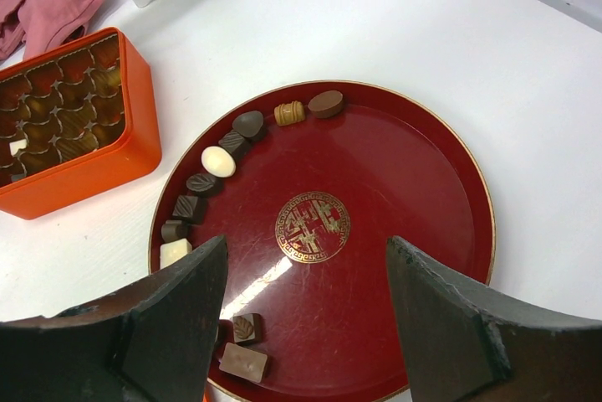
Prompt: Hey, quick one: is the orange box at (68, 105) or the chocolate at (203, 183) closer to the gripper's fingertips?
Response: chocolate

Prompt: Does the round dark-red plate at (364, 176) need to move down or up in the image so that it reaches the orange box at (68, 105)?
Response: up

Prompt: To get the round dark-red plate at (364, 176) over to the chocolate at (203, 183), would it have to go right or left in the image?
Response: left

Prompt: do the fingertips undershoot the round dark-red plate at (364, 176) when the gripper goes 30 centimeters forward? Yes or no?
Response: No

